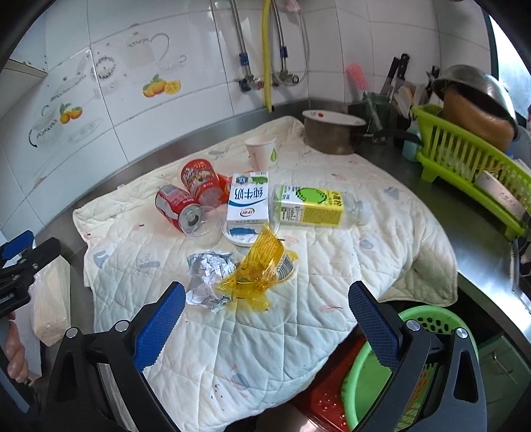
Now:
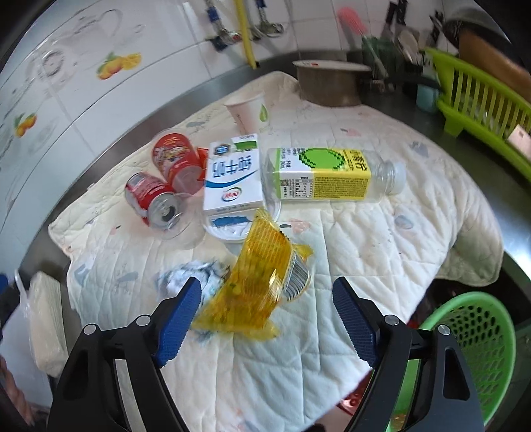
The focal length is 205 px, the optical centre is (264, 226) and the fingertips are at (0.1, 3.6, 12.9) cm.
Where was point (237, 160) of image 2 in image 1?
[252, 189]
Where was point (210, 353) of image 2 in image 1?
[217, 320]
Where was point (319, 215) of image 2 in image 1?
[305, 235]
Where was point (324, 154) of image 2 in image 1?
[313, 192]
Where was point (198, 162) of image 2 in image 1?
[219, 185]
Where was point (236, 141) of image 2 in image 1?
[252, 175]
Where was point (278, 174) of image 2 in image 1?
[280, 203]
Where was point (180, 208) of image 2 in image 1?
[202, 218]
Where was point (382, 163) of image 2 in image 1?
[355, 202]
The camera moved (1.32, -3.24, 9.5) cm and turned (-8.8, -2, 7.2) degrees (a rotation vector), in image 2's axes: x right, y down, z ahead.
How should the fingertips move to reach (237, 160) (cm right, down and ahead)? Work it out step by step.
Match in image 1: (252, 189)
Lens distortion: too large to triangulate
Depth by eye ≈ 22.9 cm
Right of the camera ≈ -3.3 cm
Down from the camera ≈ -7.6 cm
Offset = (right, down, depth) − fingertips = (-3.3, -7.6, 22.9) − (0.1, 3.6, 12.9) = (-3.4, -11.2, 10.0) cm
Is that point where the fingertips would close? no
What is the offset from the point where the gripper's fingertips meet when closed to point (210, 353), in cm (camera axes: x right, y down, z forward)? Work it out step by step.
Match in image 1: (217, 320)
Lens distortion: too large to triangulate
Depth by eye ≈ 16.7 cm
Right of the camera ≈ -5.3 cm
Down from the camera ≈ 12.4 cm
Offset = (right, down, depth) − fingertips = (-5.3, 12.4, 16.7) − (0.1, 3.6, 12.9) = (-5.4, 8.8, 3.8) cm
Is that point where the fingertips would close? no
